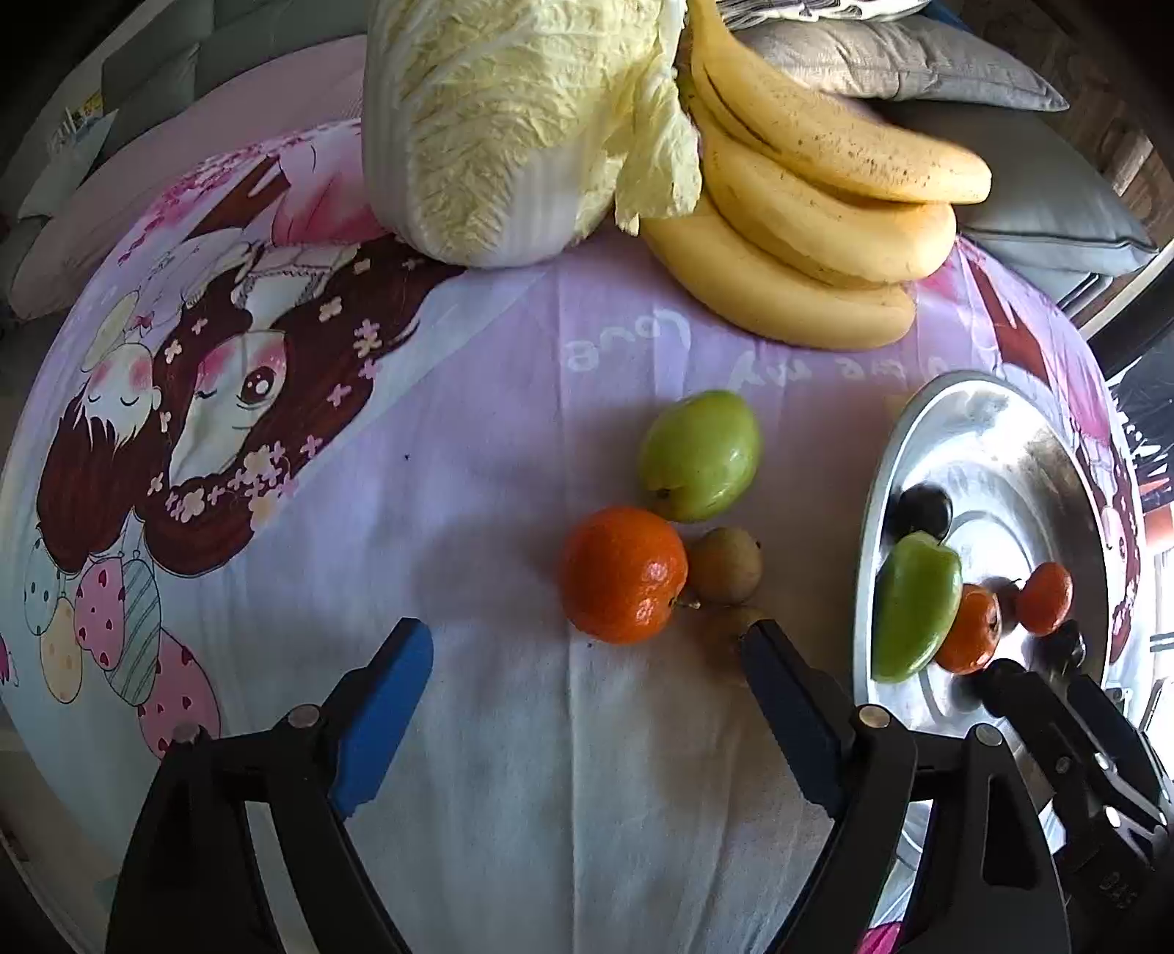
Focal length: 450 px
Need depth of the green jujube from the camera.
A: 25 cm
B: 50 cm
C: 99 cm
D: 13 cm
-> D
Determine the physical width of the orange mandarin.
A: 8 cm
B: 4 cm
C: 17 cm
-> B
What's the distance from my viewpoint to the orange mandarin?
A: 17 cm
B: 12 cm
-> B
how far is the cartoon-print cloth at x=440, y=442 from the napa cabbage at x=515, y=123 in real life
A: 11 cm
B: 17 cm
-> A
